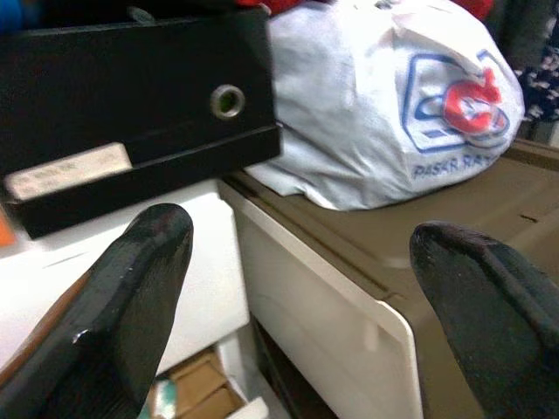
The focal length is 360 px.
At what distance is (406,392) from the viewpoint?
26.3cm

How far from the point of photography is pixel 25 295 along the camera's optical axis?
262 mm

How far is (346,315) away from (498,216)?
0.627 feet

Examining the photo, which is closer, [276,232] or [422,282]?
[422,282]

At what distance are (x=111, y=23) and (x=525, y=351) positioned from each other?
0.872 feet

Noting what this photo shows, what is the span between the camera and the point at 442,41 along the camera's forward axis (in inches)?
13.03

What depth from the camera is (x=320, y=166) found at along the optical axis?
37.8cm

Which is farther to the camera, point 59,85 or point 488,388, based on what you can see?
point 59,85

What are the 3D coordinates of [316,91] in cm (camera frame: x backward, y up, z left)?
(-35.9, 11.8, -3.4)

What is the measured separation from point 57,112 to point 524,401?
252mm

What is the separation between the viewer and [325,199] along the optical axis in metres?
0.39

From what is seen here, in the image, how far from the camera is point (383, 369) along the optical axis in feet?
0.92

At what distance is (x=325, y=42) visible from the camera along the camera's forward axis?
357mm

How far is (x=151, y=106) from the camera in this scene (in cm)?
24.4

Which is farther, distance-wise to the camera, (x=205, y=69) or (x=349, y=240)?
(x=349, y=240)

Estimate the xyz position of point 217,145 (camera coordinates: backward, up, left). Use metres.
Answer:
(-0.288, 0.051, 0.053)

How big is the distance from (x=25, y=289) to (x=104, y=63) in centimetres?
17.5

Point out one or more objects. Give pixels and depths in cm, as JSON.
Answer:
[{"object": "bag", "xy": [393, 104], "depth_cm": 33.7}]
